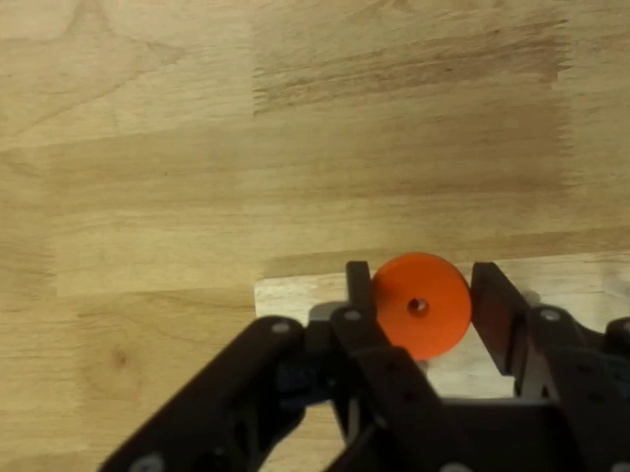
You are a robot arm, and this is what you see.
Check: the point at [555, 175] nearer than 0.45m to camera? Yes.
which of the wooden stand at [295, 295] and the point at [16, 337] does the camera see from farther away The point at [16, 337].
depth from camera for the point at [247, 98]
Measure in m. ~0.225m.
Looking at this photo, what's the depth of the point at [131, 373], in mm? ~236mm.
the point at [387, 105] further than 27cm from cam No.
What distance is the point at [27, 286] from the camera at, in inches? ~9.9in.
